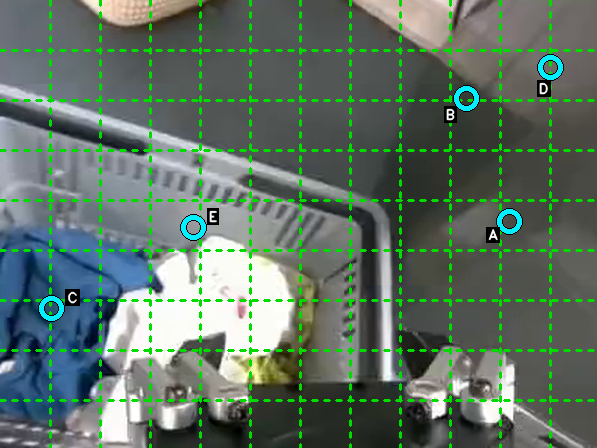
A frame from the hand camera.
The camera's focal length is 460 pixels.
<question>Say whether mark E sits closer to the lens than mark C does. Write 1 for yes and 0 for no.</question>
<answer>0</answer>
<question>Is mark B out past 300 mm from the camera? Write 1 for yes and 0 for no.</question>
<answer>1</answer>
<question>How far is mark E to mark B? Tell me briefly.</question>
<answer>The distance is about 425 mm.</answer>
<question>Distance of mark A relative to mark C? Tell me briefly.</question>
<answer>About 460 mm.</answer>
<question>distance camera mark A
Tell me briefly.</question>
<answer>Approximately 419 mm.</answer>
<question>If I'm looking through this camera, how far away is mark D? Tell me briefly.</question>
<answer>Close to 448 mm.</answer>
